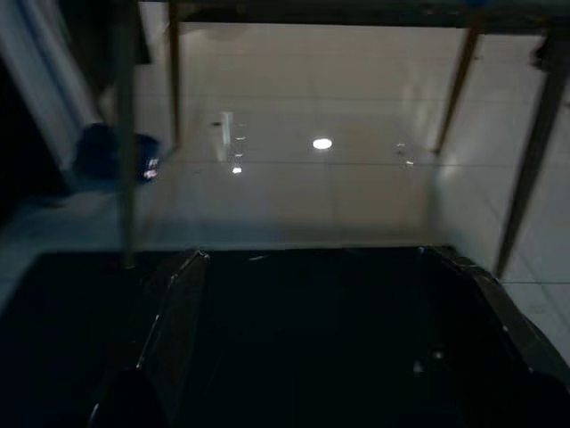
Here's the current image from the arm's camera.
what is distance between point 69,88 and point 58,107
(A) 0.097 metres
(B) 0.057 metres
(A) 0.097 metres
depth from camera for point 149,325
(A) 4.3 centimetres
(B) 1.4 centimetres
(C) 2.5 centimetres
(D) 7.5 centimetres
(D) 7.5 centimetres
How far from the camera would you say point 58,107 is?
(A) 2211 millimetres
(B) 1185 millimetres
(B) 1185 millimetres
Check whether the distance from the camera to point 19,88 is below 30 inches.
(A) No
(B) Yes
(A) No
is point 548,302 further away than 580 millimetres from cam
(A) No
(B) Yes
(B) Yes
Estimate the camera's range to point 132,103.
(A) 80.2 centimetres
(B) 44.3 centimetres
(A) 80.2 centimetres
